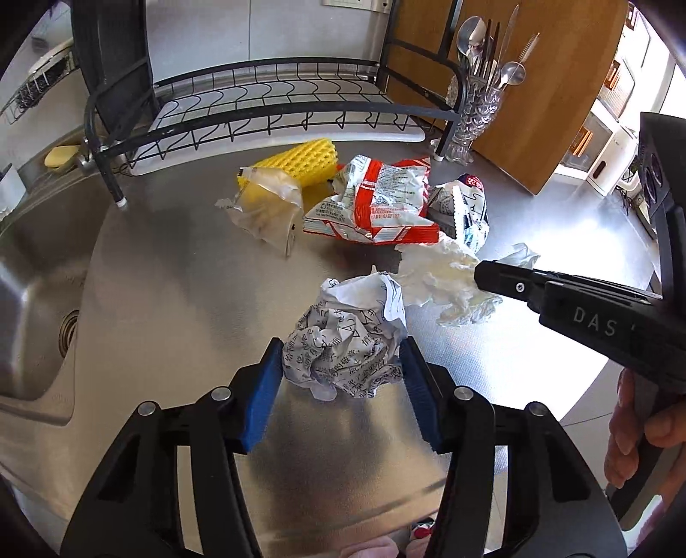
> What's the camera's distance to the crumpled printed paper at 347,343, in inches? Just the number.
3.8
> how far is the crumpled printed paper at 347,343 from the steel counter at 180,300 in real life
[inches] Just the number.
5.6
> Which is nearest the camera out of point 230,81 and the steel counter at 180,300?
steel counter at 180,300
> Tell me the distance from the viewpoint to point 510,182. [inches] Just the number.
13.0
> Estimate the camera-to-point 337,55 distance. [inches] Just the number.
13.6
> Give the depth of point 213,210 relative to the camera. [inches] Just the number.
8.6
